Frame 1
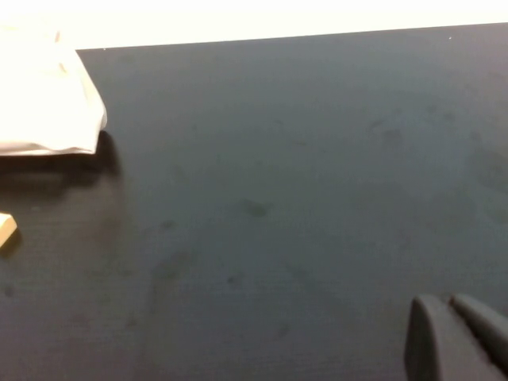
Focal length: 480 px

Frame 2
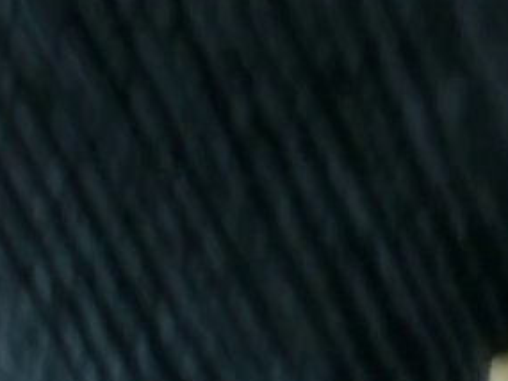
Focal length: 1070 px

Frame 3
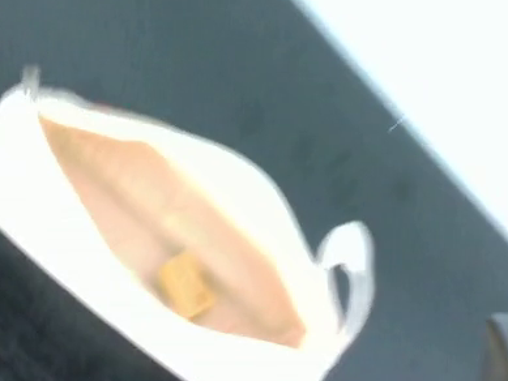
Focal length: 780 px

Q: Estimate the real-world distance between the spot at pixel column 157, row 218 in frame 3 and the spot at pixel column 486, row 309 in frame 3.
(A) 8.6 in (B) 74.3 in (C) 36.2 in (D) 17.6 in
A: (A) 8.6 in
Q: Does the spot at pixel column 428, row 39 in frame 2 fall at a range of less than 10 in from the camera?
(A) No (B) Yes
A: (B) Yes
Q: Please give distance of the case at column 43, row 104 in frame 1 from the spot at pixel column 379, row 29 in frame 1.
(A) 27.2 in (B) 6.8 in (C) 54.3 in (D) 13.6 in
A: (D) 13.6 in
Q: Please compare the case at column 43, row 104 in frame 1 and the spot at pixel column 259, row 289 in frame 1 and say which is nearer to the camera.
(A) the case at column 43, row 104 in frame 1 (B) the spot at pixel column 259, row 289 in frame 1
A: (B) the spot at pixel column 259, row 289 in frame 1
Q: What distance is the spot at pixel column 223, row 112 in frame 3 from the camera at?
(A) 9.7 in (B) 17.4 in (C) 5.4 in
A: (B) 17.4 in
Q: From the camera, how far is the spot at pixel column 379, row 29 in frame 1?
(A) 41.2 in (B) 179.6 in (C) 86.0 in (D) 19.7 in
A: (D) 19.7 in
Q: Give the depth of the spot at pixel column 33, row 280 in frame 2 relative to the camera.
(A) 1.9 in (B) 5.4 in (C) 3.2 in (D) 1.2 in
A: (B) 5.4 in
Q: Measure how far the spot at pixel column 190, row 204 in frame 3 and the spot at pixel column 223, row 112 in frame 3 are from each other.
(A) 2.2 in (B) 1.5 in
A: (A) 2.2 in
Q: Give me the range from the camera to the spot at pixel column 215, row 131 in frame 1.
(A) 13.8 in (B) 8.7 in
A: (A) 13.8 in
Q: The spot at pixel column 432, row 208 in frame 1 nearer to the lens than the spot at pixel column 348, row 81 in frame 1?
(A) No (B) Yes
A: (B) Yes
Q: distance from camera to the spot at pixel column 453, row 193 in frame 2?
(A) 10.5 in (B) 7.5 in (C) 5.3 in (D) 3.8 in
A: (C) 5.3 in
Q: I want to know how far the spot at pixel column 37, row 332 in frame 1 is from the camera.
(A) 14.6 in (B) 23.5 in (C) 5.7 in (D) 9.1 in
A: (D) 9.1 in
